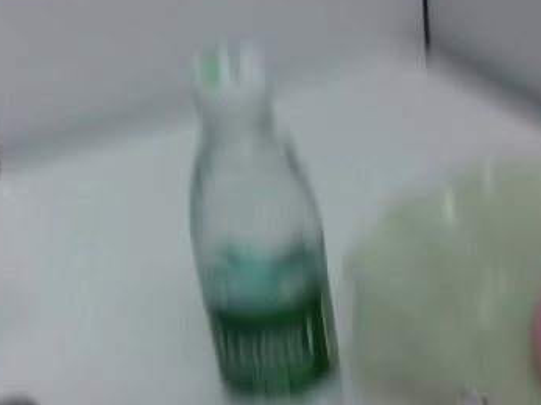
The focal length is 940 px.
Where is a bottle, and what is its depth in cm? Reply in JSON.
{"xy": [253, 211], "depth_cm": 40.0}
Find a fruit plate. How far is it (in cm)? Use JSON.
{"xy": [454, 268], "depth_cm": 52.0}
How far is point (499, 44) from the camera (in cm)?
76.5
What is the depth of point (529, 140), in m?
0.683
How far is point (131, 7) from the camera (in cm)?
78.4
